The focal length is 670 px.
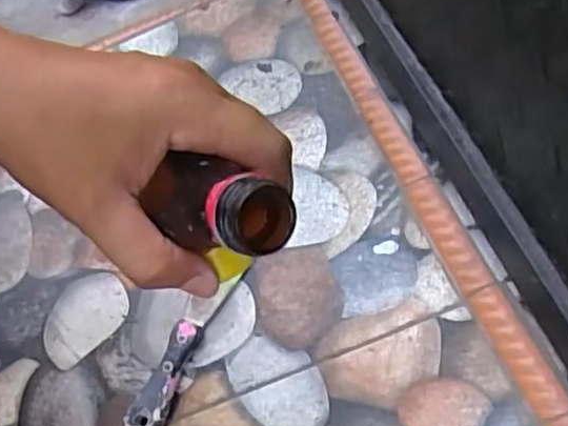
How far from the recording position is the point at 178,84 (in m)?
0.248

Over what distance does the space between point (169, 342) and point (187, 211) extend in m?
0.310

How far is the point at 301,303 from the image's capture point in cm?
54.4

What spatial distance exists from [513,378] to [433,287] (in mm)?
85

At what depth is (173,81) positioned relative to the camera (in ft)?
0.813

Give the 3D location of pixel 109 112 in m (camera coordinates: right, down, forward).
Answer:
(-0.065, -0.038, 0.243)

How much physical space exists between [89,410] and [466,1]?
42.0 centimetres

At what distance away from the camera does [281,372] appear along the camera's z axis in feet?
1.714

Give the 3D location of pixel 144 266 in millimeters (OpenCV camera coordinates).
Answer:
(-54, 21, 254)

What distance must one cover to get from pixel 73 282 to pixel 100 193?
0.369 m

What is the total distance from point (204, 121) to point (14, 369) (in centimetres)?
41.3

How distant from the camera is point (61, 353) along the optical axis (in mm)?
562

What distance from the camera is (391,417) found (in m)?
0.497

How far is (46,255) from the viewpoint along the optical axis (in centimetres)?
61.2

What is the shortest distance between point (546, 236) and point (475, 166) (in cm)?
7.4

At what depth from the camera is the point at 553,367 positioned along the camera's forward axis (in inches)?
18.96

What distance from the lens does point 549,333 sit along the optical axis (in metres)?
0.489

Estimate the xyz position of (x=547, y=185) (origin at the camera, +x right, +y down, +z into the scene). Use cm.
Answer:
(16.1, -1.7, 43.7)
